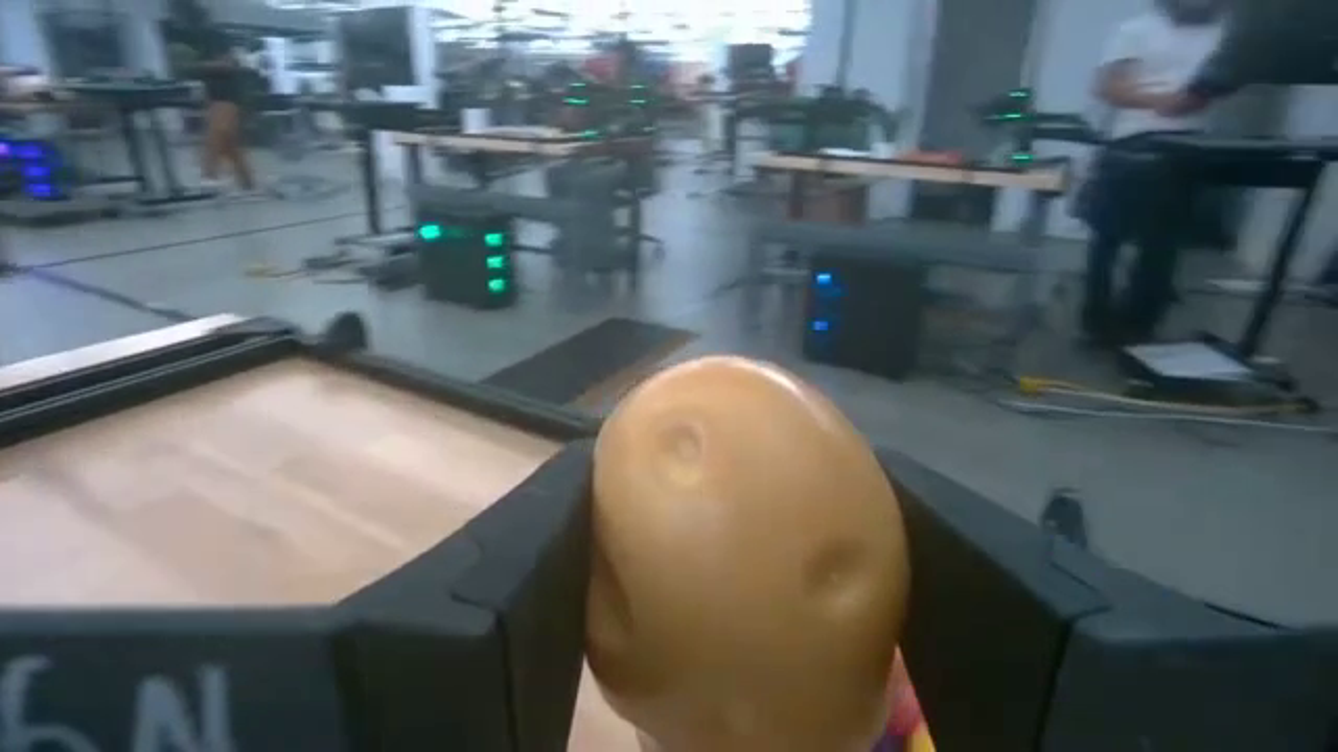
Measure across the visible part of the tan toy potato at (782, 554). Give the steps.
True size ≈ 3.9 cm
Edges: (596, 554), (906, 554)
Size in pixels = 906 − 596 = 310 px
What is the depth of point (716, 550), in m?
0.078
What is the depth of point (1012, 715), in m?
0.067
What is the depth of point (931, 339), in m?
3.420
